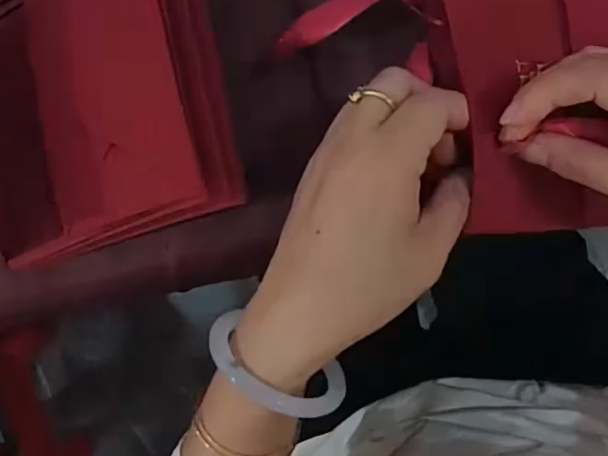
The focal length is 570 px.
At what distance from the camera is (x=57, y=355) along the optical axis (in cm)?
120.9

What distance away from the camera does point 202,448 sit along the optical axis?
0.893 feet

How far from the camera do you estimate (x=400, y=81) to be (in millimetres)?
232

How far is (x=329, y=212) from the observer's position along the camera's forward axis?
0.210m

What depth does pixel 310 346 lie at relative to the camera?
21.8cm

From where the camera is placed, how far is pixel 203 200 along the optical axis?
246 mm

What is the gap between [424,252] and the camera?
0.730 ft

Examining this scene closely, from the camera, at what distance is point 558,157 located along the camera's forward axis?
228 millimetres
